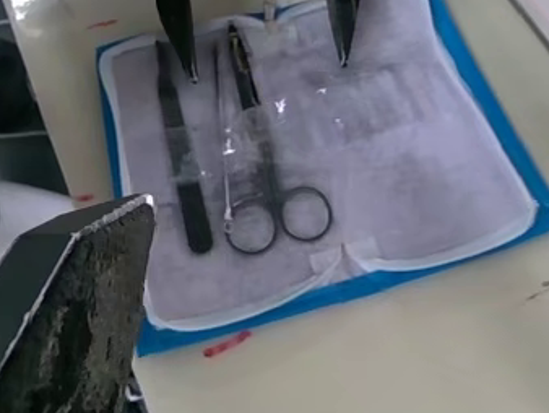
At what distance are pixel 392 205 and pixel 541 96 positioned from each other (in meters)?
0.097

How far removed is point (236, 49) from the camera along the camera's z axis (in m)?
0.325

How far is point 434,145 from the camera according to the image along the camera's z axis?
0.286 m

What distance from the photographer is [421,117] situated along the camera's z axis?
0.294 meters

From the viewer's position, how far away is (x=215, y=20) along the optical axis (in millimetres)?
339

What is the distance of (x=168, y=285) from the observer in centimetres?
26.5

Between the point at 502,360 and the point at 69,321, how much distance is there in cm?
20.6

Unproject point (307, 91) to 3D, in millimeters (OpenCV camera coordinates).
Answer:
(16, -56, 308)

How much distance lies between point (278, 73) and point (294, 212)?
0.261 ft

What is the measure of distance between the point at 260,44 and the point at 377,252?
0.131 meters

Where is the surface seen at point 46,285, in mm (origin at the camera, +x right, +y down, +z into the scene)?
(-23, 8, 66)

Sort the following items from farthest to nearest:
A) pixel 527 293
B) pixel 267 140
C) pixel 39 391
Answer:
pixel 267 140, pixel 527 293, pixel 39 391

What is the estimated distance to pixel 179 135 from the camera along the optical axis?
0.993 feet

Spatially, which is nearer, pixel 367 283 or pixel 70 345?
pixel 70 345

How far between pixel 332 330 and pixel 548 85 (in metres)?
0.161

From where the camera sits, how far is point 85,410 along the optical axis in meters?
0.074

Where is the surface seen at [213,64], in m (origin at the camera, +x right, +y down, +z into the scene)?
(-0.031, -0.072, 0.323)

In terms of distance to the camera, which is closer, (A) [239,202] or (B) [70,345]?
(B) [70,345]

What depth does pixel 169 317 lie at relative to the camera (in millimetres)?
258

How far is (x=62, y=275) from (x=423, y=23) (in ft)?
0.952

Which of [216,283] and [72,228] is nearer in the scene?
[72,228]

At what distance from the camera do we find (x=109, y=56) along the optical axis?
0.337 metres

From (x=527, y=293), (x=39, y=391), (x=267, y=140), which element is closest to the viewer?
(x=39, y=391)
